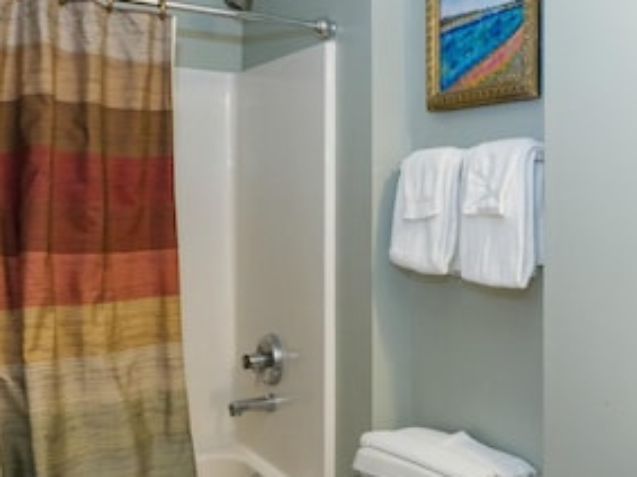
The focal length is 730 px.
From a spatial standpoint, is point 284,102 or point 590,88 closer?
point 590,88

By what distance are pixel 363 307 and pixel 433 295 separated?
21cm

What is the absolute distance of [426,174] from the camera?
1723mm

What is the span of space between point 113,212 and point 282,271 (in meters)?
0.63

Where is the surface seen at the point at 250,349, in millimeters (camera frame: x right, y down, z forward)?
(-224, 401, 2666)

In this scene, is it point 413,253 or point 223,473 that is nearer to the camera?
point 413,253

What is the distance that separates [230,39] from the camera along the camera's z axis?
2744 mm

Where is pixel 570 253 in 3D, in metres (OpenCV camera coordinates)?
(0.45, 0.03, 1.24)

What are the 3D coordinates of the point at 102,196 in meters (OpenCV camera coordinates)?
(-0.51, -0.10, 1.92)

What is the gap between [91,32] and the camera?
1.95 meters

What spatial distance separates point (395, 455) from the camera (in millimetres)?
1705

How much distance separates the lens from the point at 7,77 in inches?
74.0

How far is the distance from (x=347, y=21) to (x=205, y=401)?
1444 millimetres

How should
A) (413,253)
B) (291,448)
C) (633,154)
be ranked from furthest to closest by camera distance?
(291,448)
(413,253)
(633,154)

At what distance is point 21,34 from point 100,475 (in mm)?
1061

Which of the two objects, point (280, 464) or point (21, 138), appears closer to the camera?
point (21, 138)

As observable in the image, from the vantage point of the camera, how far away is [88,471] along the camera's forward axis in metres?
1.86

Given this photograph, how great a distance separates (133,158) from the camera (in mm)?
1985

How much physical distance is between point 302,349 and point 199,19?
121 cm

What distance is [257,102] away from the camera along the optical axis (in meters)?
2.59

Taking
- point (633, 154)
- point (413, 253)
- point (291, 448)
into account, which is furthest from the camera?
point (291, 448)

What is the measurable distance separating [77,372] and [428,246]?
2.93 ft

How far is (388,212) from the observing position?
1970 mm
